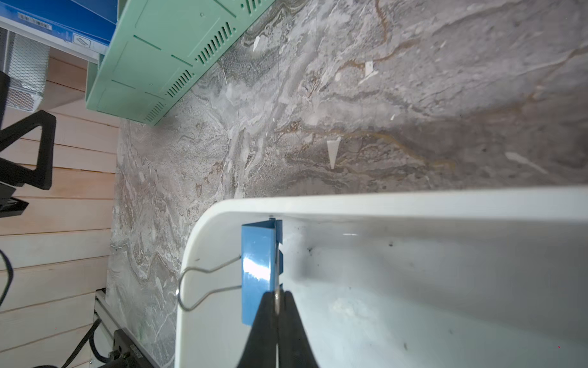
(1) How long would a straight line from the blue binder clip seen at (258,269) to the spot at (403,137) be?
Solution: approximately 10.0 cm
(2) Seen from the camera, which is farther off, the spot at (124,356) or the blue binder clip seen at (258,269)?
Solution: the spot at (124,356)
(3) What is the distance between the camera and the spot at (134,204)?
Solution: approximately 38.4 cm
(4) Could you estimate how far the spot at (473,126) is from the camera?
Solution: approximately 10.3 cm
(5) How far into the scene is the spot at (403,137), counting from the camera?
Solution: approximately 12.0 cm
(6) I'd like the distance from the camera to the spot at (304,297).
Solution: approximately 14.7 cm
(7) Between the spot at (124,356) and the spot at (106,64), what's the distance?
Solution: approximately 36.2 cm
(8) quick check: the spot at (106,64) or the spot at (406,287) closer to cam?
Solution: the spot at (406,287)
